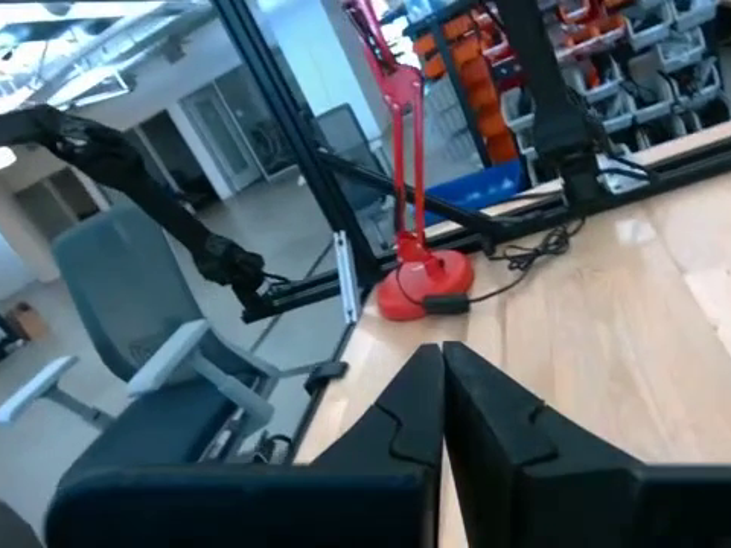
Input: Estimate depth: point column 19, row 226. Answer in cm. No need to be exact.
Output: I'd estimate 506 centimeters.
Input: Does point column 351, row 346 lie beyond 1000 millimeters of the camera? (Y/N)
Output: N.
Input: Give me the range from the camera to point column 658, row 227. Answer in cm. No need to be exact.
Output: Close to 59 centimeters.
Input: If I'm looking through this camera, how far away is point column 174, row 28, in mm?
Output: I'd say 4741 millimeters.
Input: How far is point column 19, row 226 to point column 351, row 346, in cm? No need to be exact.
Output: It comes to 559 centimeters.
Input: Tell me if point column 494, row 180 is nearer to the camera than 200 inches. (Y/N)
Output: Y.
